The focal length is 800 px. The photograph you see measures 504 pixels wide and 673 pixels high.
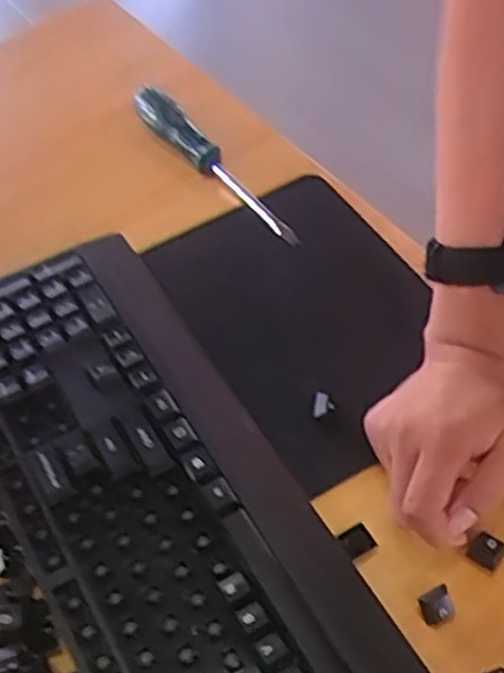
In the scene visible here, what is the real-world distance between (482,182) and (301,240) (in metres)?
0.19

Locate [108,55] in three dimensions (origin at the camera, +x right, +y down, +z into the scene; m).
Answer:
(-0.127, -0.245, 0.751)

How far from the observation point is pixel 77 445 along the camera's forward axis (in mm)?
468

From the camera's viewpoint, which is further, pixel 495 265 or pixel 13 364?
pixel 13 364

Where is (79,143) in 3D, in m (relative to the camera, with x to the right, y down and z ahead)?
(-0.145, -0.160, 0.702)

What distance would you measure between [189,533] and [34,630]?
9.9 cm

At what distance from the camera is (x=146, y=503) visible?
453mm

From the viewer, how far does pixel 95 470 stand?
462 millimetres

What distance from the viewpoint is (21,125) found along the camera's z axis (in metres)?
0.69

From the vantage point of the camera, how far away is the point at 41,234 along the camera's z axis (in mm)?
670

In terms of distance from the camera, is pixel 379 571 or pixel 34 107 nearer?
pixel 379 571

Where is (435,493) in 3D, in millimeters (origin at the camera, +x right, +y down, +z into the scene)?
(95, 81, 404)

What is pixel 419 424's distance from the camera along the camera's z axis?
1.362 ft

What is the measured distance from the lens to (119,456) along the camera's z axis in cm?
46.4

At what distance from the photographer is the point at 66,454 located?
1.515 ft

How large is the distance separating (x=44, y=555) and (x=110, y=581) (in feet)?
0.14

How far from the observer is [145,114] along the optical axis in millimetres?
666

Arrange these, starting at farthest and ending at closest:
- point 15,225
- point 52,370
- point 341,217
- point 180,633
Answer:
point 15,225 > point 341,217 > point 52,370 > point 180,633

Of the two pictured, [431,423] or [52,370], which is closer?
[431,423]

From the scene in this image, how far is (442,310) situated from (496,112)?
0.369 ft

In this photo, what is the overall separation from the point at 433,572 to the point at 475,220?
19.1cm

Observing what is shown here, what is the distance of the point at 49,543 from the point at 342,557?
16.7 cm

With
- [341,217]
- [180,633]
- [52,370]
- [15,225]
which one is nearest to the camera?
[180,633]
